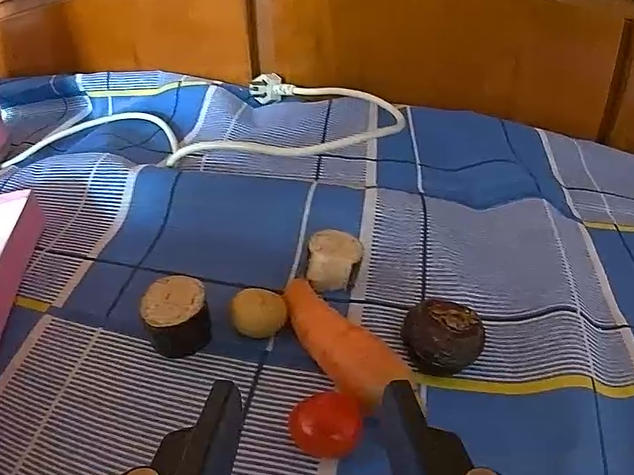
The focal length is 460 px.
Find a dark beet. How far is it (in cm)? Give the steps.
Pixel: (443, 334)
Edge pixels: (401, 328), (483, 348)
Size in pixels = sqrt((483 - 401)^2 + (348 - 328)^2) = 84 px
Real size: about 4.2 cm
Distance = focal length * real size / size in pixels = 460 * 4.2 / 84 = 23.0 cm
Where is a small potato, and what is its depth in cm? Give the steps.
Pixel: (257, 312)
Edge pixels: (227, 313), (288, 313)
Size in pixels = 288 - 227 = 61 px
Real size: about 3.1 cm
Distance = focal length * real size / size in pixels = 460 * 3.1 / 61 = 23.4 cm
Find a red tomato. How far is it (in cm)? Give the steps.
Pixel: (324, 424)
Edge pixels: (288, 425), (363, 425)
Size in pixels = 363 - 288 = 75 px
Real size: about 3.1 cm
Distance = focal length * real size / size in pixels = 460 * 3.1 / 75 = 19.0 cm
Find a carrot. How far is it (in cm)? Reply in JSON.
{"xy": [343, 346], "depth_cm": 20.4}
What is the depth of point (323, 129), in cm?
38.7
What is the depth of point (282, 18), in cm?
41.2
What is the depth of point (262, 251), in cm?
28.5
